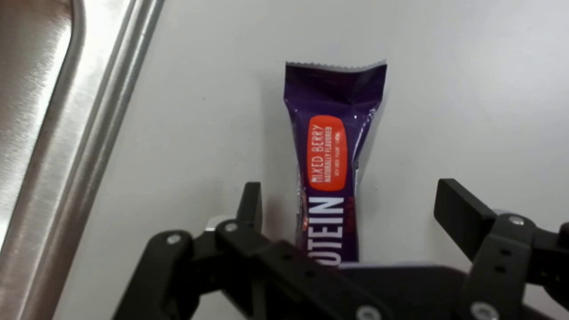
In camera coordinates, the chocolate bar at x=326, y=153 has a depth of 6.2 in.
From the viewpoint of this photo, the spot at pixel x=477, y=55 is 7.0 in away.
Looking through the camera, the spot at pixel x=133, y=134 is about 6.7 in away.
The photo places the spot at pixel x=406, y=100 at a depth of 7.0 in.
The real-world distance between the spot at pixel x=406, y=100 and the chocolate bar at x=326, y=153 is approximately 2.3 in.
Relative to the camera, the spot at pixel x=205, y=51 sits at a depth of 6.5 in.
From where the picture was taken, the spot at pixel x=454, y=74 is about 7.0 in away.
